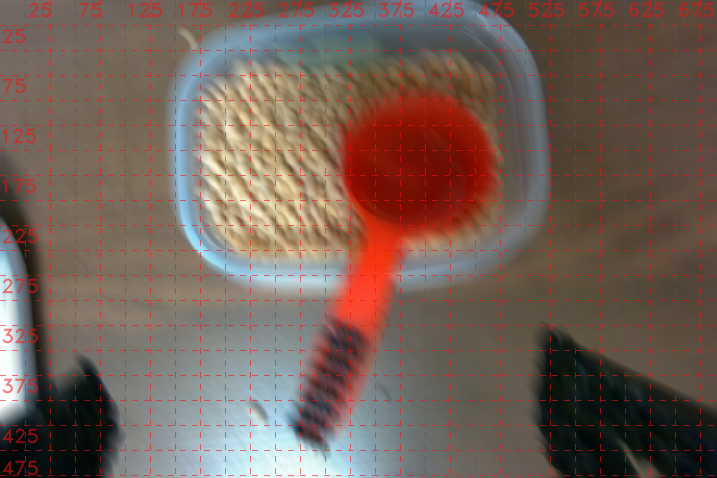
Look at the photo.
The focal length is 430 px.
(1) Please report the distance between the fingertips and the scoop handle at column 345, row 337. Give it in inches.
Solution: ~3.2 inches.
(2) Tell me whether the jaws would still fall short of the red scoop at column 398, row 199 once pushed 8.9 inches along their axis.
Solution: No.
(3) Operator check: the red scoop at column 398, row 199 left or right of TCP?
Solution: Right.
